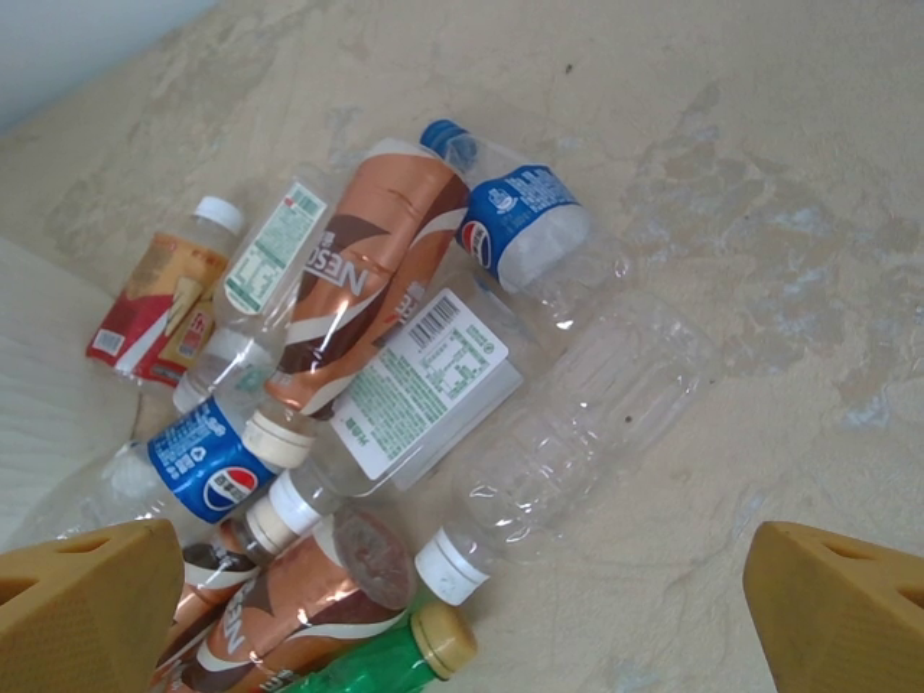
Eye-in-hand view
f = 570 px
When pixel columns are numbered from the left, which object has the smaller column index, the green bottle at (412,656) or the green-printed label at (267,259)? the green-printed label
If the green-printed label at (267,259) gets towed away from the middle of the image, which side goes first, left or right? left
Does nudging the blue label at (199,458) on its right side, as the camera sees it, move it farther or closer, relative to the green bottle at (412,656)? farther
